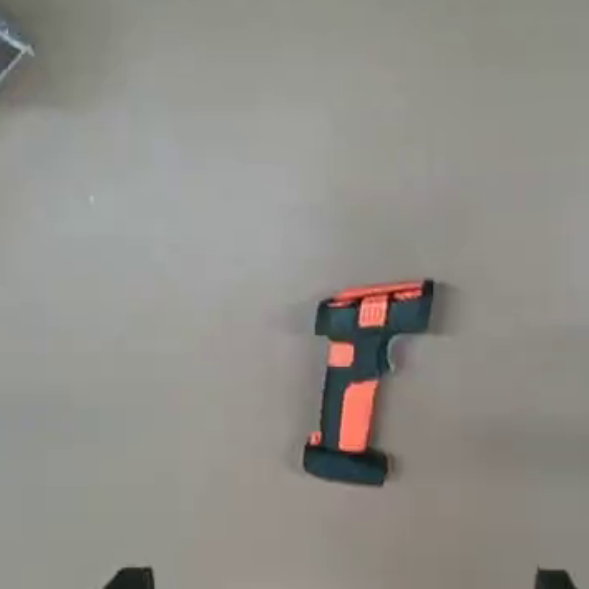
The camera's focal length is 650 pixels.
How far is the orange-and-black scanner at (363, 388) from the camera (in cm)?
60.1
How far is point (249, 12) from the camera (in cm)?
55.7
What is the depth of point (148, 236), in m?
0.591
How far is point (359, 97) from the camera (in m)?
0.567
